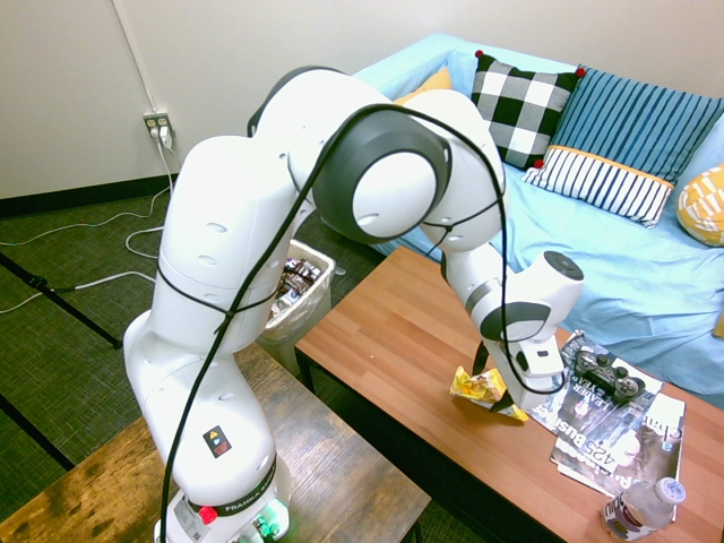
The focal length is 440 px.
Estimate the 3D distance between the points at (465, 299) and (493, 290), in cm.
5.0
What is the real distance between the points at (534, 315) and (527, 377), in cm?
13.7
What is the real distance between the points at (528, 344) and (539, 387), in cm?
7.0
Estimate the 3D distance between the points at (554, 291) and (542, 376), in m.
0.148
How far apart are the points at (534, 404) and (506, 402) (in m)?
0.072
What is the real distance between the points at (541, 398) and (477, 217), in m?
0.414
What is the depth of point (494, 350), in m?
0.812
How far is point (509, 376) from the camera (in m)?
0.768
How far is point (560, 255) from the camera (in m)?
0.657
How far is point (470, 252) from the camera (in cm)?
68.6
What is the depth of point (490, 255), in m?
0.683
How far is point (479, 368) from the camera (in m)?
0.886
